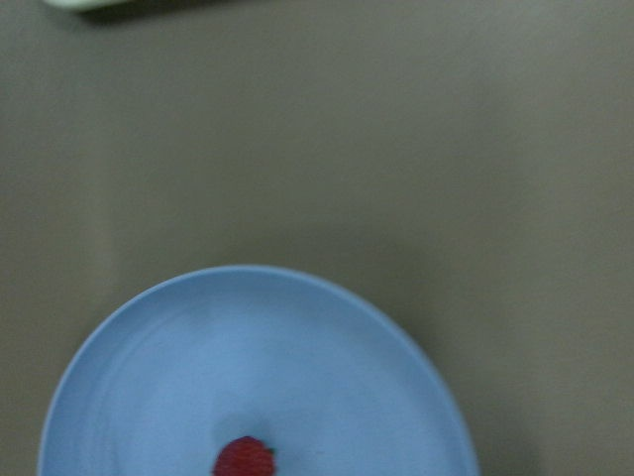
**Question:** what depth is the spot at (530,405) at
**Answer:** 21.7 cm

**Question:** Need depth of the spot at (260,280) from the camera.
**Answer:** 22.9 cm

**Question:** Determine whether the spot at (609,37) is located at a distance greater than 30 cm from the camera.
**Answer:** no

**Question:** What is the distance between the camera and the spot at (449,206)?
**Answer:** 22.6 cm

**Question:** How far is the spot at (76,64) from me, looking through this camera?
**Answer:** 26.9 cm

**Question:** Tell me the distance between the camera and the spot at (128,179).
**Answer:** 26.1 cm

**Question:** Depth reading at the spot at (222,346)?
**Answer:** 24.5 cm

